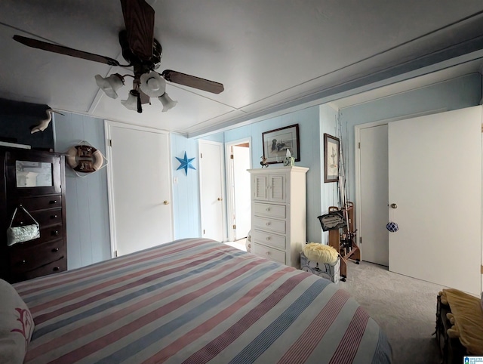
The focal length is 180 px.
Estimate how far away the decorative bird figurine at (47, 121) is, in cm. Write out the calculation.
Edge pixels: (31, 133), (59, 111)
Physical size: about 36.3 cm
Size in the image = sqrt((59 - 31)^2 + (133 - 111)^2) = 36 px
Depth = focal length * physical size / size in the image = 180 * 36.3 / 36 = 181.5 cm
